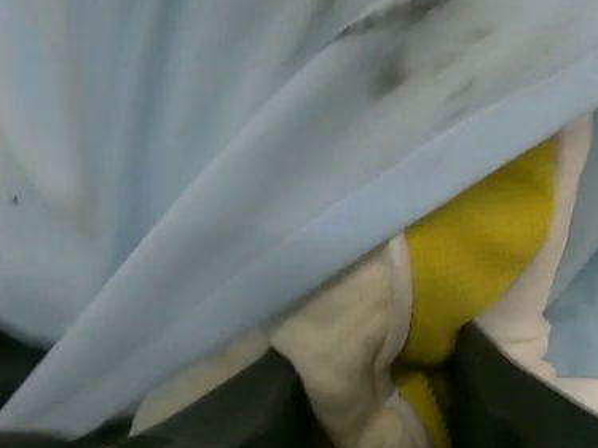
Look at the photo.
sensor-to-cloth seen at (252, 53) distance (cm): 12.6
the cloth seen at (252, 53) lateral side vs the fingertips: left
